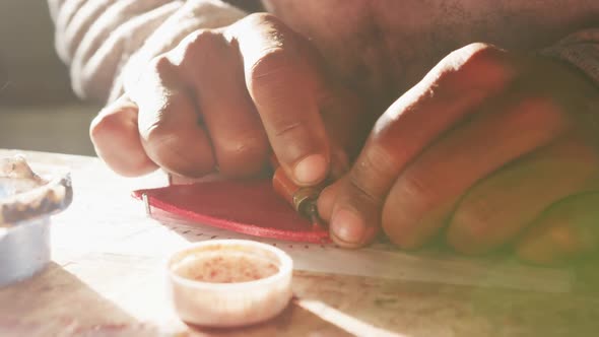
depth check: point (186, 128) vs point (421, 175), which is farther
point (186, 128)
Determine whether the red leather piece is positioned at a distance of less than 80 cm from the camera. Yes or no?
Yes
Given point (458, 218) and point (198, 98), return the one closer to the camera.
point (458, 218)
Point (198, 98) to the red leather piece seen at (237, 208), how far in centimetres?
6.4
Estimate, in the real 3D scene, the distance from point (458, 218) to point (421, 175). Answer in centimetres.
2.3
